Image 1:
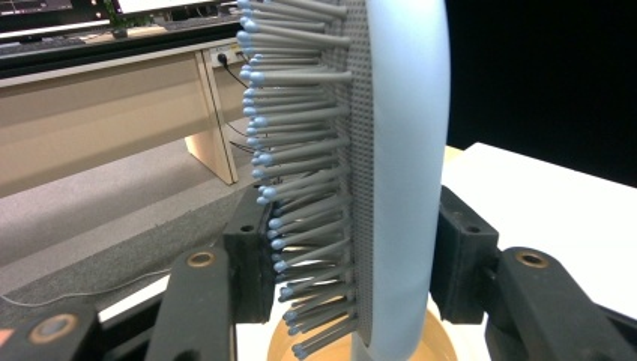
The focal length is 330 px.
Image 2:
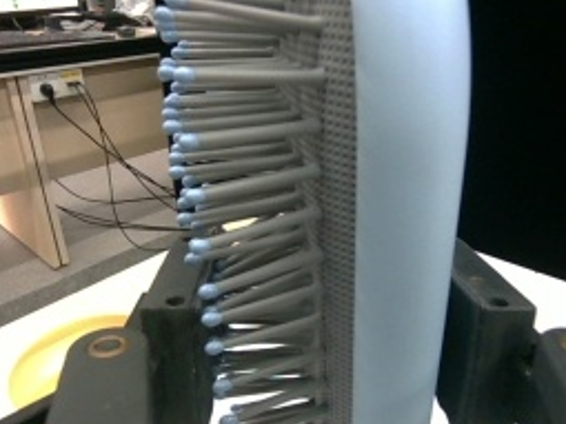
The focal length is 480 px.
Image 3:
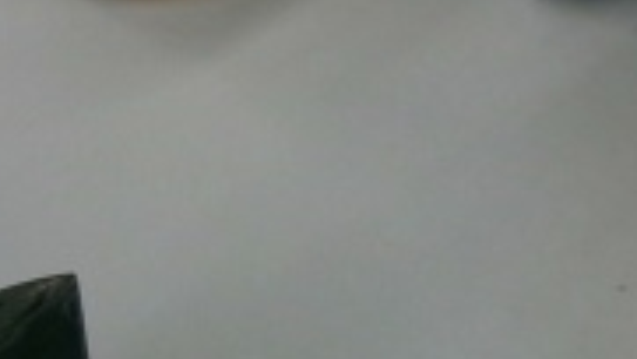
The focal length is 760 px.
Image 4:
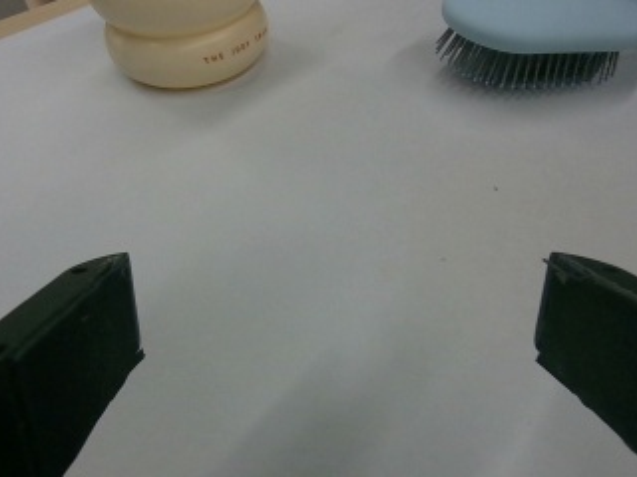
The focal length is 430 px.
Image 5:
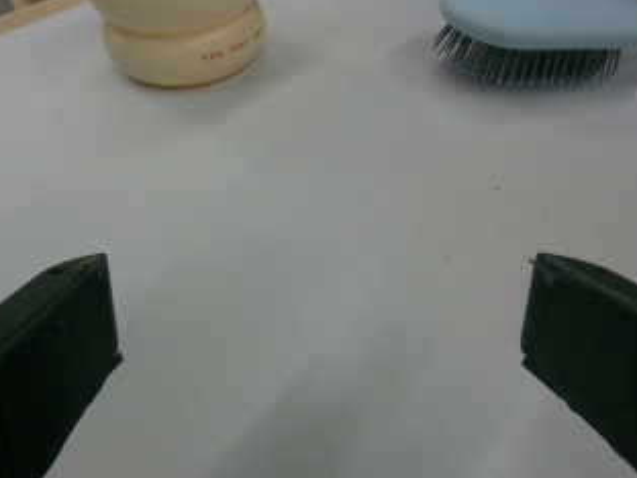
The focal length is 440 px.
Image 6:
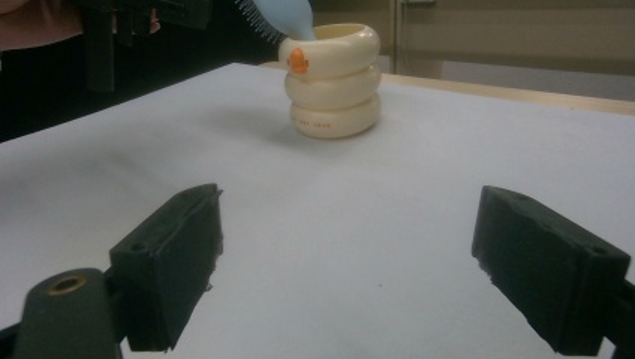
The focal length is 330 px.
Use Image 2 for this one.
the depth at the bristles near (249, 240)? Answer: 7.7 centimetres, roughly.
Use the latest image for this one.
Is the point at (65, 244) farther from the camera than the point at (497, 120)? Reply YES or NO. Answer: NO.
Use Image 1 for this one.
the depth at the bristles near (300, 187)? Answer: It's 7.8 centimetres away.
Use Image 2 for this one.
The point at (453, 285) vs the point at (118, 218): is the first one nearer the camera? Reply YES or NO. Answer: YES.
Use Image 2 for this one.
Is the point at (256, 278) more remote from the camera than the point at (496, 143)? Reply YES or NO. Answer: NO.
